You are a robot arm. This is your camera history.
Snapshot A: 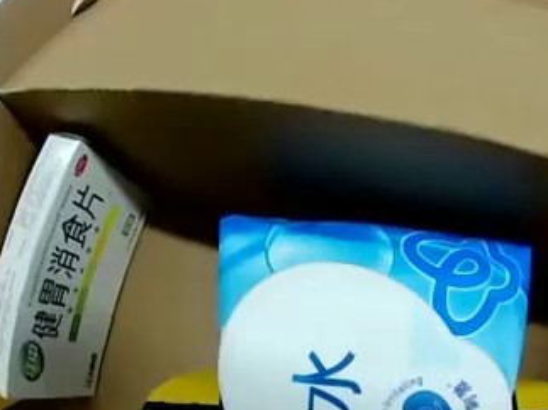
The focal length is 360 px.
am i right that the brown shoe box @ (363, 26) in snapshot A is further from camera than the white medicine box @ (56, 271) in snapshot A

no

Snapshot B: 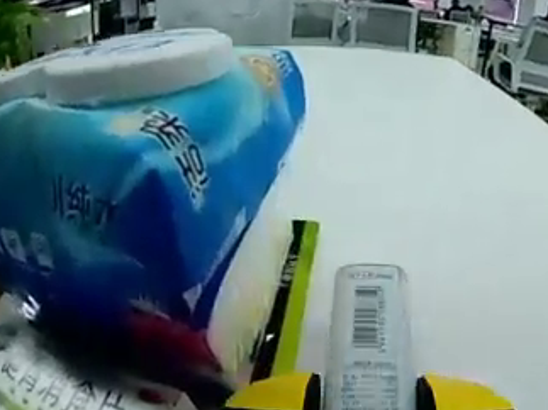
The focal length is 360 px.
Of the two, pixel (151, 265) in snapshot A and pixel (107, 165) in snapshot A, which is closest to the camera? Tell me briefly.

Pixel (107, 165) in snapshot A is closer to the camera.

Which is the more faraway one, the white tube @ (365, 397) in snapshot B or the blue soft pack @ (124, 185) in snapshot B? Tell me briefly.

It's the white tube.

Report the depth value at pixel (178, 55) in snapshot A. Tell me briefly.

Estimated at 11 centimeters.

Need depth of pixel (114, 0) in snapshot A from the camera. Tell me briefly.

The camera is 16 centimeters from pixel (114, 0) in snapshot A.

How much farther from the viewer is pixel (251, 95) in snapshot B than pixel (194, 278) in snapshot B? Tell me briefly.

Roughly 3 centimeters farther from the camera.

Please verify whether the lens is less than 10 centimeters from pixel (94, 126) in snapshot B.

yes

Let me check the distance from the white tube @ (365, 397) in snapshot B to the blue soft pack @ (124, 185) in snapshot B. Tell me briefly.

Roughly 8 centimeters.

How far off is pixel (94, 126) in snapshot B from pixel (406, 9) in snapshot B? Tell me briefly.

About 243 centimeters, straight-line.

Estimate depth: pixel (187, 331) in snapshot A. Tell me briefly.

That's 16 centimeters.

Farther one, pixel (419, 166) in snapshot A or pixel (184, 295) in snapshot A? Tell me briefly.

Pixel (184, 295) in snapshot A sits farther back.

